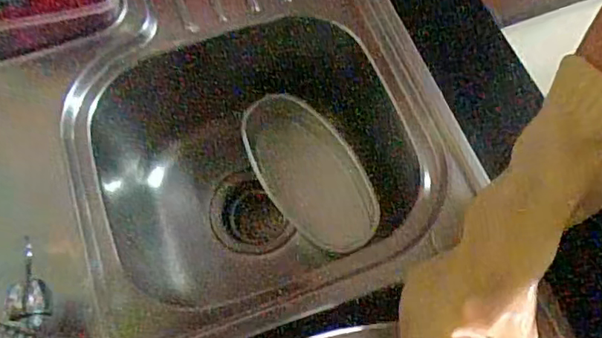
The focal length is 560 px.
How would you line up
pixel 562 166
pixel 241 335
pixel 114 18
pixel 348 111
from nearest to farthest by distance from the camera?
1. pixel 562 166
2. pixel 241 335
3. pixel 114 18
4. pixel 348 111

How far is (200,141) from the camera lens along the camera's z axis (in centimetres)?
70.6

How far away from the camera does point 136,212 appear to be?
683 millimetres

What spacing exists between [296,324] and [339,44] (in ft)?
1.036

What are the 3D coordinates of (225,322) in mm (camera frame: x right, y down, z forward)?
(-65, 132, 482)

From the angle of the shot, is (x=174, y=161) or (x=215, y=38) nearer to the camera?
(x=215, y=38)

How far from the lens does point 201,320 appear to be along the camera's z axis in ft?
1.593

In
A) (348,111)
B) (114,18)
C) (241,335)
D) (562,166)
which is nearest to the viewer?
(562,166)

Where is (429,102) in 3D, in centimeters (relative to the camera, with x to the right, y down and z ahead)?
(12.8, -6.6, 55.7)

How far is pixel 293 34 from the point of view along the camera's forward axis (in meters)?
0.635

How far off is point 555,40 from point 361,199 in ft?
3.722

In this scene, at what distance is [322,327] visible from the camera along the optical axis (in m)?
0.482

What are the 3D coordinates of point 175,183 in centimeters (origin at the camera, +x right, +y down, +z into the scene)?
(-15.8, 1.8, 70.4)

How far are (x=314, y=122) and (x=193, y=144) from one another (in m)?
0.154

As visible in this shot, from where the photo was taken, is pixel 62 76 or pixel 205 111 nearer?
pixel 62 76

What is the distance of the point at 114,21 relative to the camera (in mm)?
617

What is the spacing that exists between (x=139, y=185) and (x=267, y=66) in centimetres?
21.2

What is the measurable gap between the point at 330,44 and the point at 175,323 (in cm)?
34.4

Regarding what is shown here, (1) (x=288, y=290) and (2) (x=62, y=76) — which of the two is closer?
(1) (x=288, y=290)

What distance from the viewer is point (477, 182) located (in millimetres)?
517

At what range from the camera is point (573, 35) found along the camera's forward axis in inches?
60.80

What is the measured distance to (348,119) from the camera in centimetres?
68.1

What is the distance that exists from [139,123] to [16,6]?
0.182m
